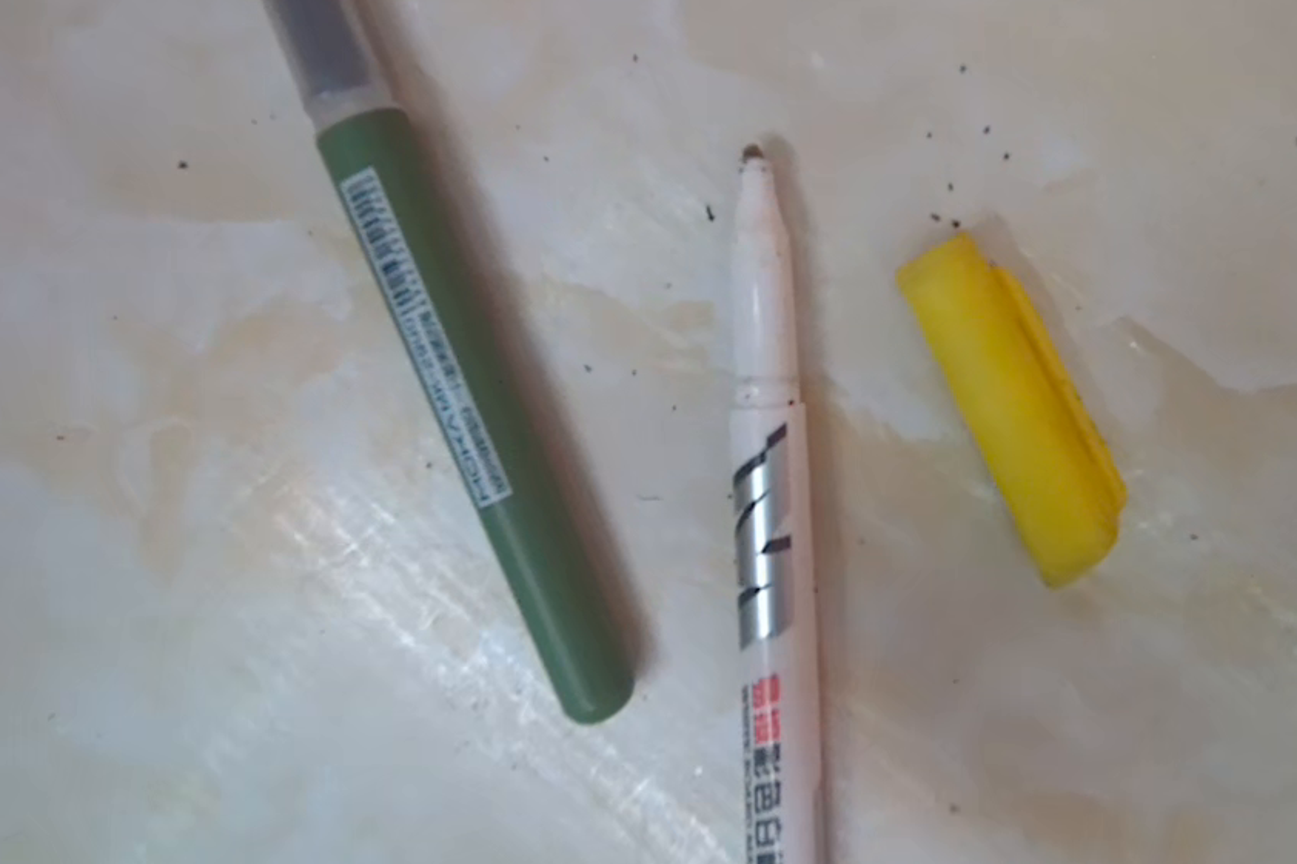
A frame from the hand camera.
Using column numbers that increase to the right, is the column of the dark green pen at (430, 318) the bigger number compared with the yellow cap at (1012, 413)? No
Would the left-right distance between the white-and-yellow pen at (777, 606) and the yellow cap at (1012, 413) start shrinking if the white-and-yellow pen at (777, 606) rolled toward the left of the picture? No
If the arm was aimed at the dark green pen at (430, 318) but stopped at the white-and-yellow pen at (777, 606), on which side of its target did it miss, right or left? Right
